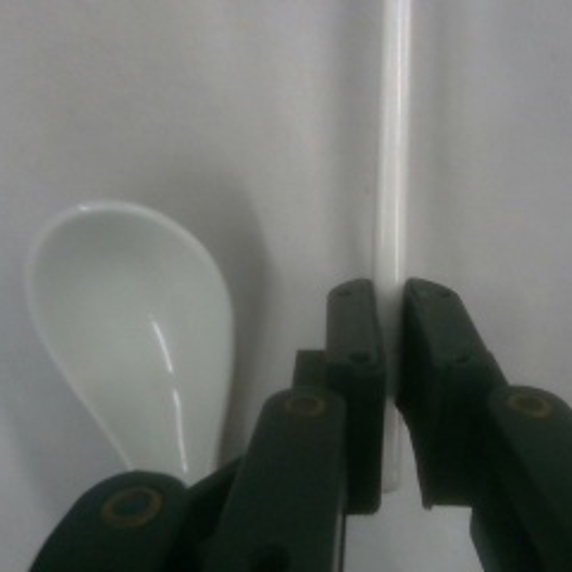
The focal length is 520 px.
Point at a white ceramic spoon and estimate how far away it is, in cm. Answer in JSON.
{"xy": [127, 289], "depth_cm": 11.1}
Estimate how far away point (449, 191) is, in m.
0.127
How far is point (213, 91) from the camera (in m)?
0.122
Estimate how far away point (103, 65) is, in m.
0.120
